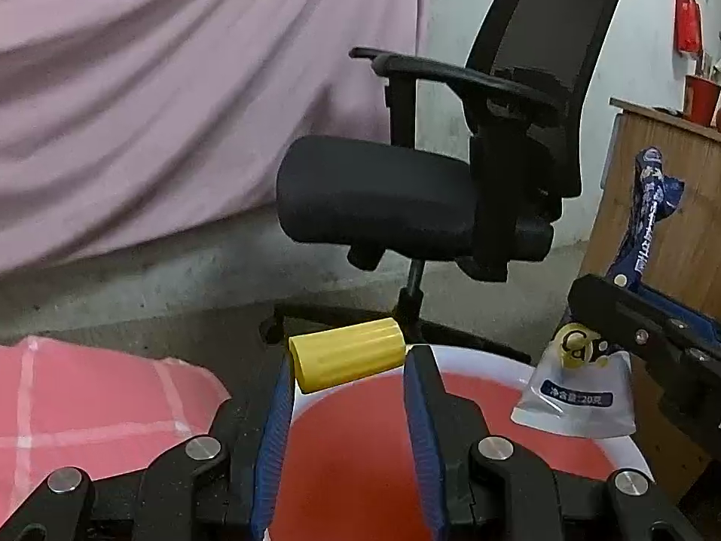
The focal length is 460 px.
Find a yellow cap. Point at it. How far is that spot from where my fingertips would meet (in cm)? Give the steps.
Where the fingertips would meet: pixel (343, 364), depth ~ 13.1 cm
Yellow cap: pixel (326, 359), depth ~ 11.2 cm
Ahead = object depth - fingertip depth = 11.2 - 13.1 = -1.9 cm
Right of the fingertips ~ -0.4 cm
Down from the fingertips ~ -0.6 cm
Distance = sqrt(ahead**2 + right**2 + down**2) = sqrt((-1.9)**2 + (-0.4)**2 + (-0.6)**2) = 2.0 cm
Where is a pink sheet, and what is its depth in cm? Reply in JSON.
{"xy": [4, 59], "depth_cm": 66.3}
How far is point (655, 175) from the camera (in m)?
0.171
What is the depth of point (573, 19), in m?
0.608
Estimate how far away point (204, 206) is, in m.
1.020
